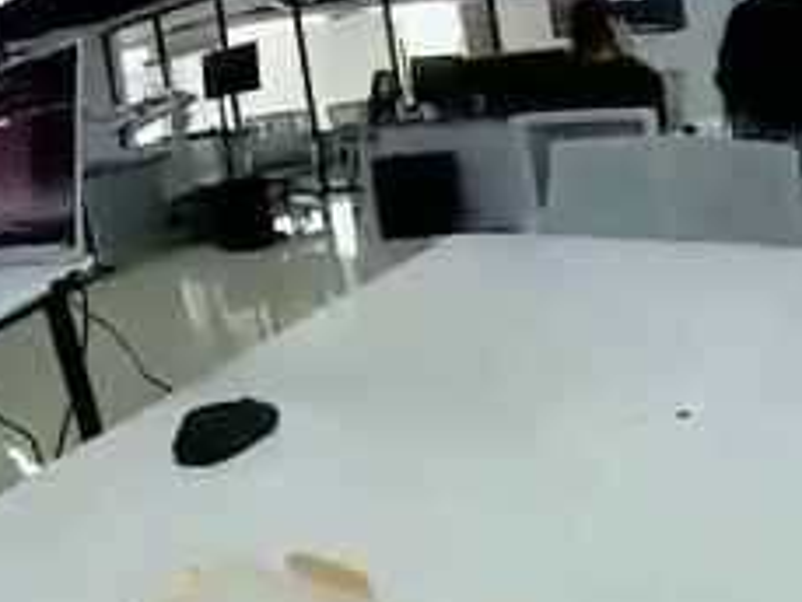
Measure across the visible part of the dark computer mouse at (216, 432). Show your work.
Real span ≈ 8.3 cm
Endpoints: (176, 432), (271, 432)
Span in pixels = 271 - 176 = 95 px
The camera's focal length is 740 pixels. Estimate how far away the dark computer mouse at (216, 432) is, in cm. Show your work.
Distance from the camera = focal length · real span / span in pixels = 740 · 8.3 / 95 = 64.7 cm
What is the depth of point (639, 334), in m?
0.739
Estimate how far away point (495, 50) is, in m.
5.082
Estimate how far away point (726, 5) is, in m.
3.952
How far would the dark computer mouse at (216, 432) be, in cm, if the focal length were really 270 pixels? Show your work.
Distance from the camera = focal length · real span / span in pixels = 270 · 8.3 / 95 = 23.6 cm
